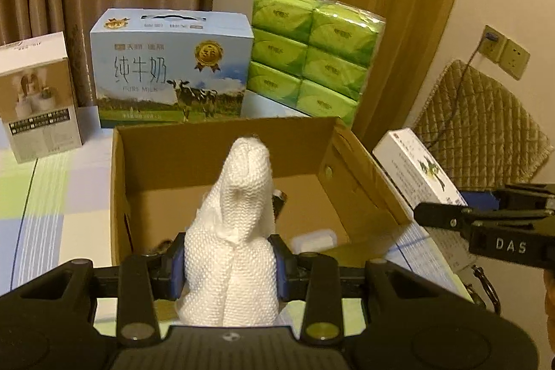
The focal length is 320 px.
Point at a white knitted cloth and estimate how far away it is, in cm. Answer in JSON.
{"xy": [239, 217], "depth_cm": 12.1}
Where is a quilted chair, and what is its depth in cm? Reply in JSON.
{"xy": [481, 123], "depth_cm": 66.3}
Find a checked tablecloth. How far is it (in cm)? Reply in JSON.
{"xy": [19, 217], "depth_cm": 39.9}
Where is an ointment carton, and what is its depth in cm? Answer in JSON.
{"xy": [415, 170], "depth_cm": 21.4}
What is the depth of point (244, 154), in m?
0.12
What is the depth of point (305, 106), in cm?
67.1
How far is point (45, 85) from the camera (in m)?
0.41
